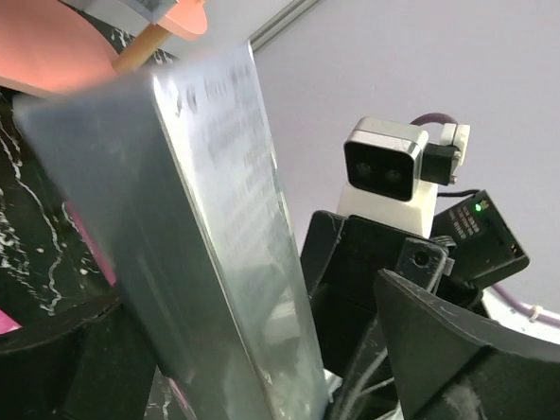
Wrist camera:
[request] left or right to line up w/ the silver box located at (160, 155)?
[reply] left
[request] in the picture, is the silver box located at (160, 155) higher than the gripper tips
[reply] yes
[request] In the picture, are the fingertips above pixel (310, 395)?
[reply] yes
